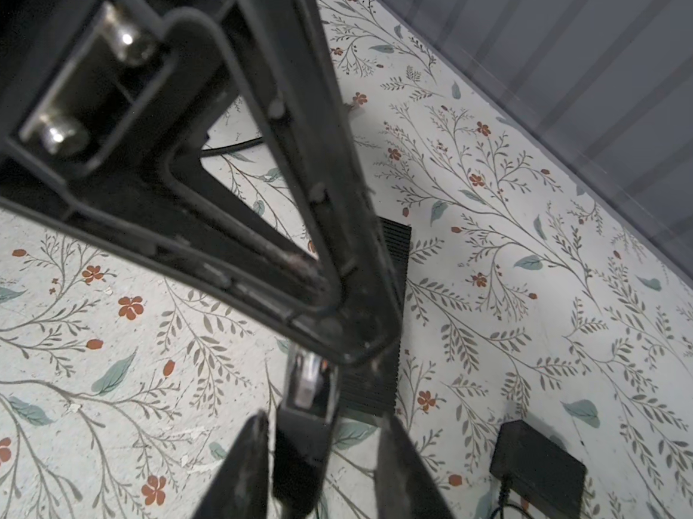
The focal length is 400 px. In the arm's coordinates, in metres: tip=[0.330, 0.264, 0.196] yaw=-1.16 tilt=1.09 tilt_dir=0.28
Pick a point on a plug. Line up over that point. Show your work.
Plug: at (307, 384)
Going straight down, the gripper lands at: (320, 435)
Gap right in the image ~ -0.007 m
Gap up in the image ~ 0.007 m
Image right, in the arm's axes = (cos(yaw), sin(yaw)) = (cos(-1.16), sin(-1.16)) = (0.399, -0.917)
Image up, in the arm's axes = (-sin(yaw), cos(yaw)) = (0.917, 0.399)
Move = gap right * image right + gap up * image up = -0.007 * (0.399, -0.917) + 0.007 * (0.917, 0.399) = (0.004, 0.009) m
Target = tip + move = (0.330, 0.264) + (0.004, 0.009) = (0.334, 0.273) m
Distance to move = sqrt(0.004**2 + 0.009**2) = 0.010 m
Lined up already (within 0.02 m)? 0.010 < 0.02, so yes
